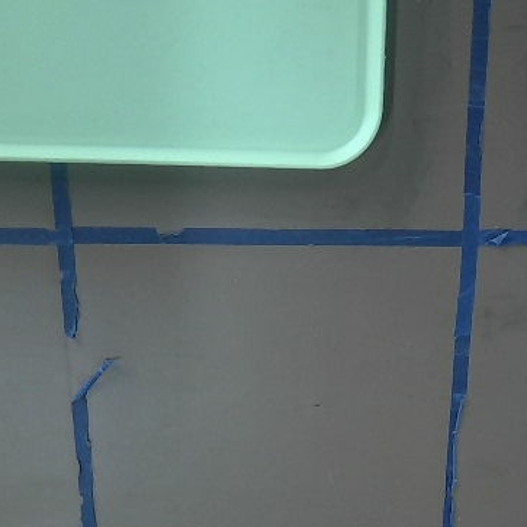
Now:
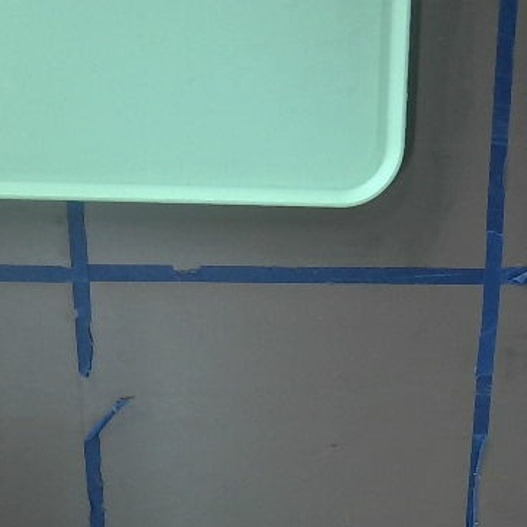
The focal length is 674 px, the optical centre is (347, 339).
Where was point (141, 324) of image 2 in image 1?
[126, 286]
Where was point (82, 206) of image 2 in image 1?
[64, 169]
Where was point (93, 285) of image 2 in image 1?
[78, 247]
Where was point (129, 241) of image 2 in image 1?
[113, 204]
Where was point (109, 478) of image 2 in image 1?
[97, 438]
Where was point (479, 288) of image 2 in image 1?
[458, 250]
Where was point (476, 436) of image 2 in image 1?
[455, 395]
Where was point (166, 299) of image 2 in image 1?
[150, 262]
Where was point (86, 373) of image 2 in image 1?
[72, 335]
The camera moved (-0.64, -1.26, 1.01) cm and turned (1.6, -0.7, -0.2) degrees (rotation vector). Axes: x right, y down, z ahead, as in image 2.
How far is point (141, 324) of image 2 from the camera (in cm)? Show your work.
Same point in image 1: (126, 286)
Lens distortion: small
Without the rotation = (126, 286) rotated by (-1.6, 0.7, 0.2) degrees = (136, 304)
Shift in y = 304 - 324 = -20 px
Pixels from centre = 304 - 339 = -35 px
Depth = (focal length * move down - pixels from centre * move ahead) / shift = (674 * (-1.26) - (-35) * 1.01) / (-20) = (-849.24 - (-35.35)) / (-20) = -813.89 / (-20) = 40.7 cm
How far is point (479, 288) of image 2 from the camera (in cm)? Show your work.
Same point in image 1: (458, 250)
Lens distortion: small
Without the rotation = (458, 250) rotated by (-1.6, 0.7, 0.2) degrees = (466, 269)
Shift in y = 269 - 288 = -19 px
Pixels from centre = 269 - 339 = -70 px
Depth = (focal length * move down - pixels from centre * move ahead) / shift = (674 * (-1.26) - (-70) * 1.01) / (-19) = (-849.24 - (-70.7)) / (-19) = -778.54 / (-19) = 41.0 cm
